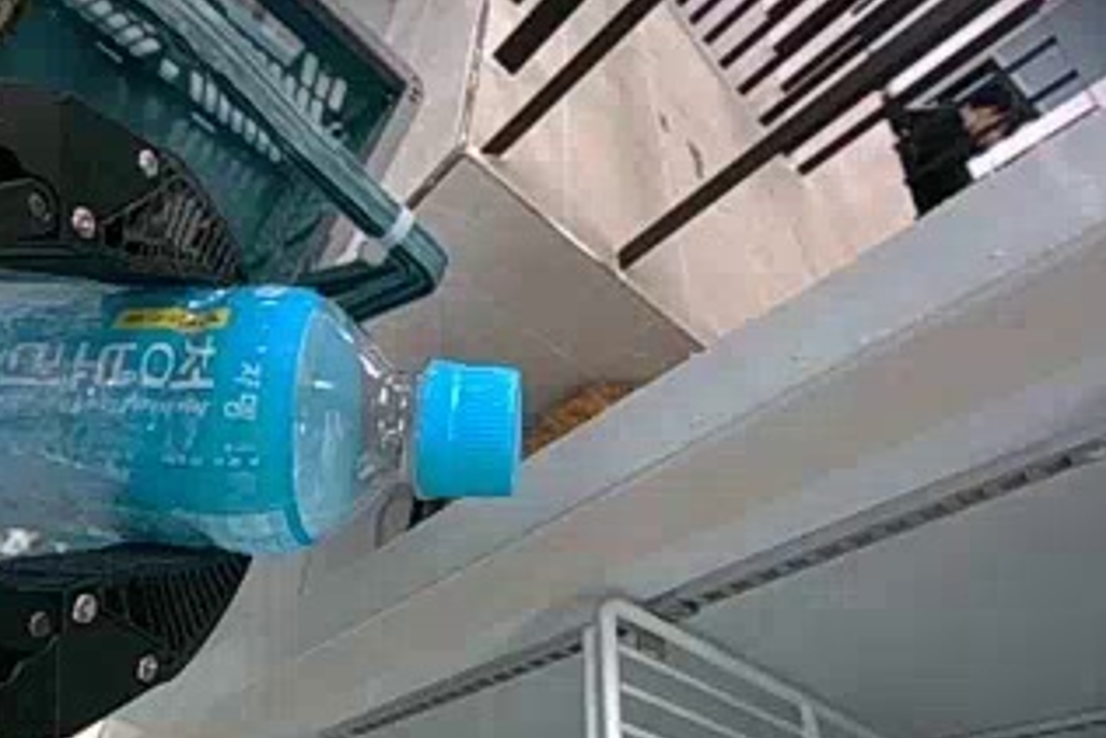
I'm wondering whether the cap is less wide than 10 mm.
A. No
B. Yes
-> A
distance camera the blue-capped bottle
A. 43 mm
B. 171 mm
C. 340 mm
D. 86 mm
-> B
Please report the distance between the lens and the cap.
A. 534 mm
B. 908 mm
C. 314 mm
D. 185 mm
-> D
